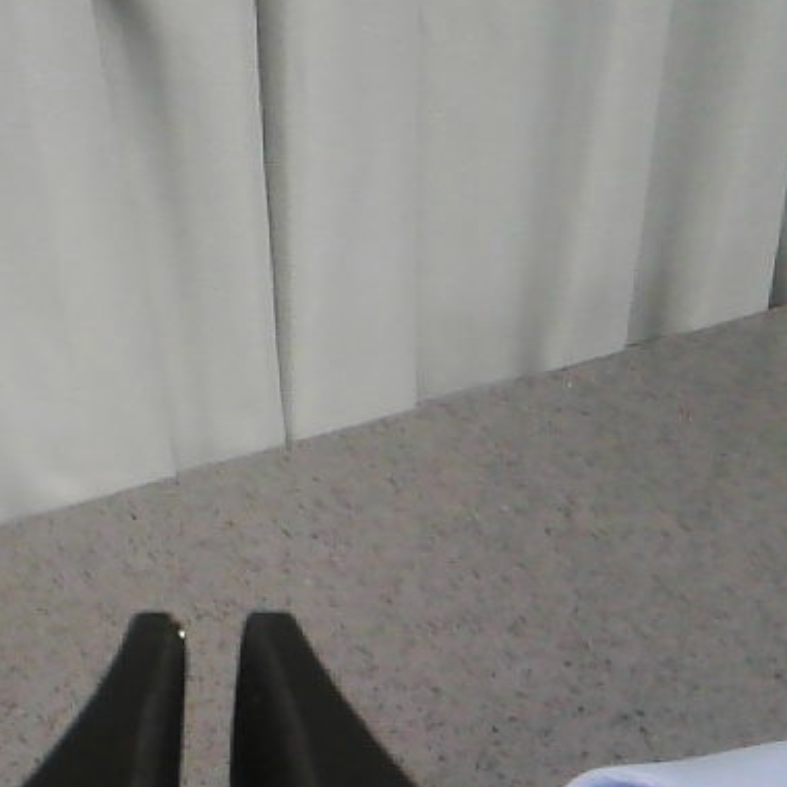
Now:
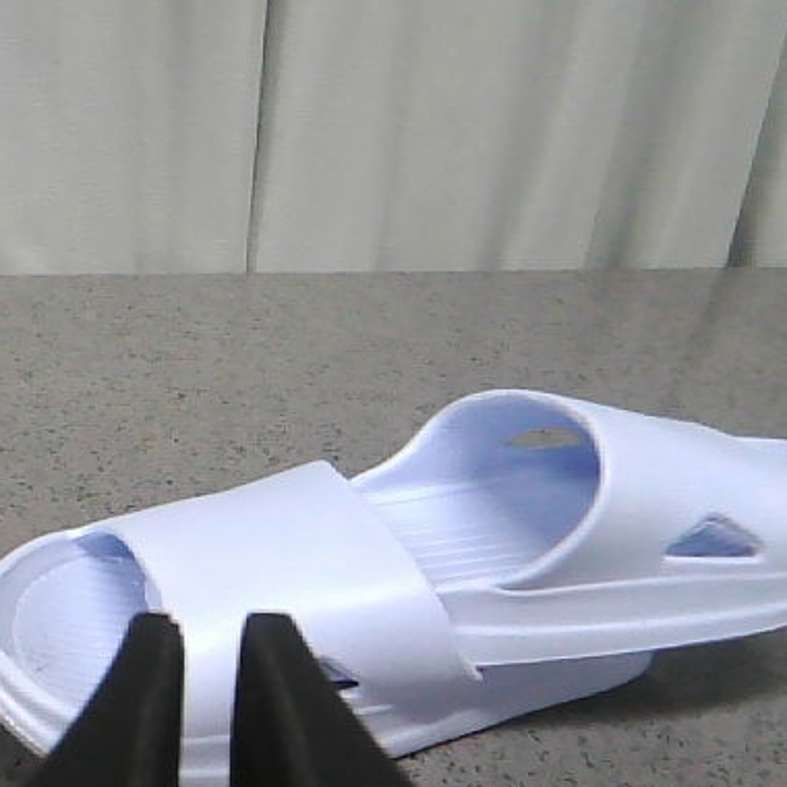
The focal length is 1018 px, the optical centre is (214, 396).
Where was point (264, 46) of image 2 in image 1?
[271, 229]
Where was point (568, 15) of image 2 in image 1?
[580, 117]
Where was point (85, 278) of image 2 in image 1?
[124, 491]
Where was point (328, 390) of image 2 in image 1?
[407, 615]
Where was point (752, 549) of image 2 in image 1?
out of view
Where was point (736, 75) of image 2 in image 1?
[760, 130]
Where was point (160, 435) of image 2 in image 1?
hidden
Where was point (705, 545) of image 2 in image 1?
out of view
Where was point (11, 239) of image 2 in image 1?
[41, 468]
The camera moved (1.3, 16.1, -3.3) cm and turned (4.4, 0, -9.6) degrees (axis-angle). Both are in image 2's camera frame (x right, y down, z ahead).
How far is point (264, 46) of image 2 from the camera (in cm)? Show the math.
Match in image 1: (271, 229)
Lens distortion: small
With the camera's turn undone = (271, 229) rotated by (-4.4, 0, 9.6) degrees = (291, 320)
Disparity in y = 320 - 46 = 274 px
Pixels from centre = 320 - 396 = -76 px
Depth = (focal length * move down - pixels from centre * move ahead) / disparity = (1018 * 16.1 - (-76) * (-3.3)) / 274 = (16389.8 - 250.8) / 274 = 16139 / 274 = 58.9 cm
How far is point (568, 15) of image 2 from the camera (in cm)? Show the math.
Match in image 1: (580, 117)
Lens distortion: small
With the camera's turn undone = (580, 117) rotated by (-4.4, 0, 9.6) degrees = (609, 263)
Disparity in y = 263 - 15 = 248 px
Pixels from centre = 263 - 396 = -133 px
Depth = (focal length * move down - pixels from centre * move ahead) / disparity = (1018 * 16.1 - (-133) * (-3.3)) / 248 = (16389.8 - 438.9) / 248 = 15950.9 / 248 = 64.3 cm
